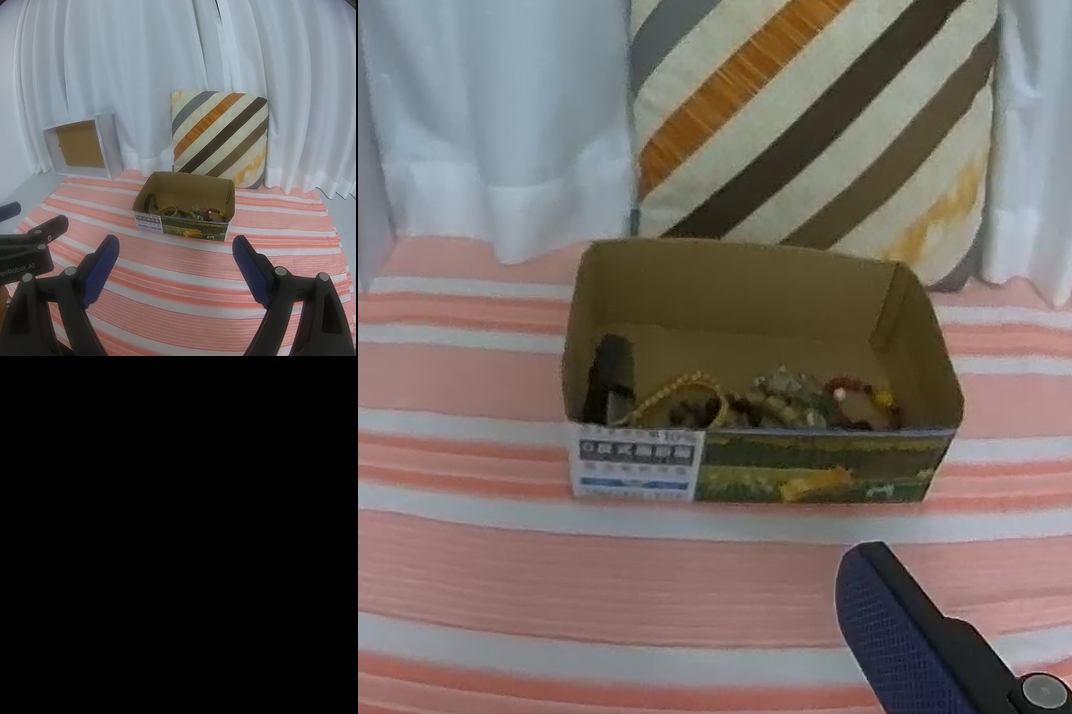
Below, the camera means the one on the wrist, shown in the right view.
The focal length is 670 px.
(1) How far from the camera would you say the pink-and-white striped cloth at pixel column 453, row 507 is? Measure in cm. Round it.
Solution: Around 45 cm.
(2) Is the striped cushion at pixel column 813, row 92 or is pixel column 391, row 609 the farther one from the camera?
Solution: Farther: the striped cushion at pixel column 813, row 92
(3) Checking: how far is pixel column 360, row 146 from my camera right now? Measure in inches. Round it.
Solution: Pixel column 360, row 146 sits about 23 in away.
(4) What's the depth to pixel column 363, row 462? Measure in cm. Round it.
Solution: Looks like 46 cm.
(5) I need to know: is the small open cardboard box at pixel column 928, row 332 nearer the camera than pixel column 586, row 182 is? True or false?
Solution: True.
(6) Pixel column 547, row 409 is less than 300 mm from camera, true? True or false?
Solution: False.
